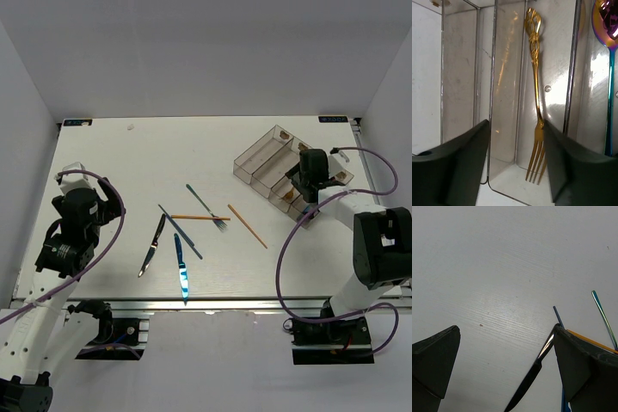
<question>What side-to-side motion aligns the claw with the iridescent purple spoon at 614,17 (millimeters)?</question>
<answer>Around 87 millimeters to the right.</answer>
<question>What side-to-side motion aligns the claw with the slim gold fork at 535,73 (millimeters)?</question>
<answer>Around 20 millimeters to the right.</answer>
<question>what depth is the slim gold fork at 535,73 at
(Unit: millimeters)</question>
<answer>Depth: 207 millimeters.</answer>
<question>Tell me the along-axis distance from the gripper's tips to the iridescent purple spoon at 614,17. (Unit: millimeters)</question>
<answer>About 76 millimeters along the axis.</answer>
